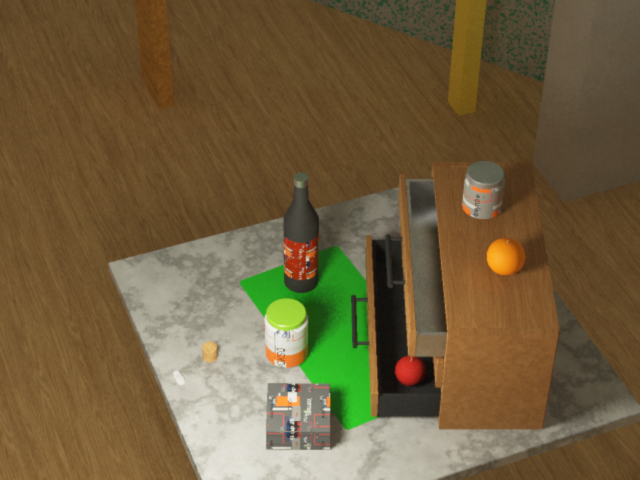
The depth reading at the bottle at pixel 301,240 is 10 ft.
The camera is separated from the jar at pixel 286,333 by 10 ft.
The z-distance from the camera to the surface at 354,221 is 11 ft.
